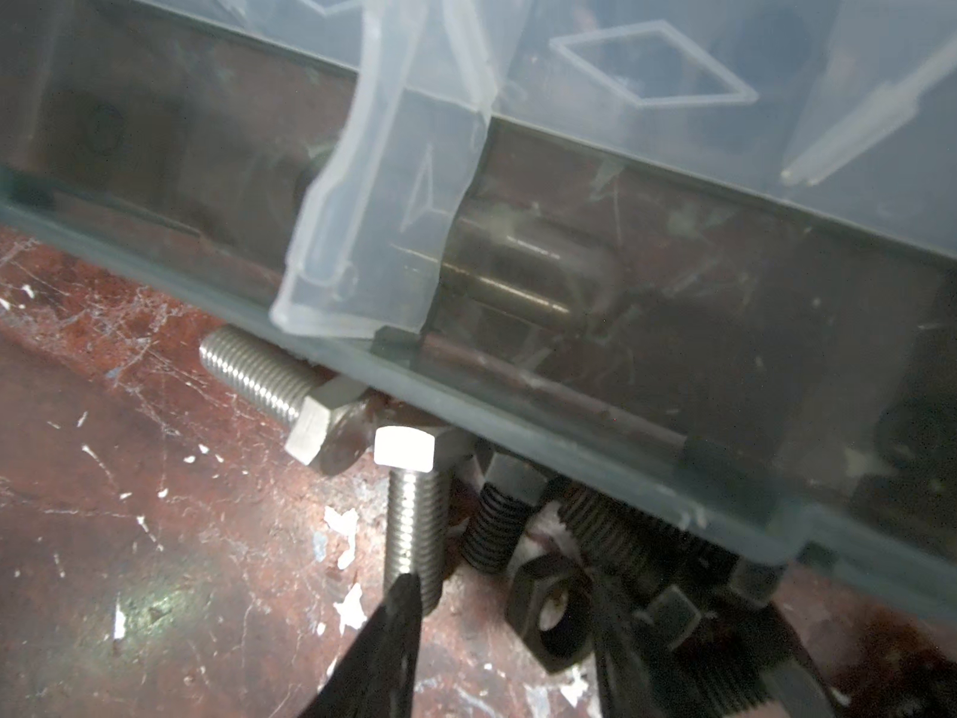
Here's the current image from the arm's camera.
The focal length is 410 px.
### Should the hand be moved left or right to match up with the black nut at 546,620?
right

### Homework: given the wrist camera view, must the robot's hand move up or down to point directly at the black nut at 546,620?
down

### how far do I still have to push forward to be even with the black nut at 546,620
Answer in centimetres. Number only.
0.6

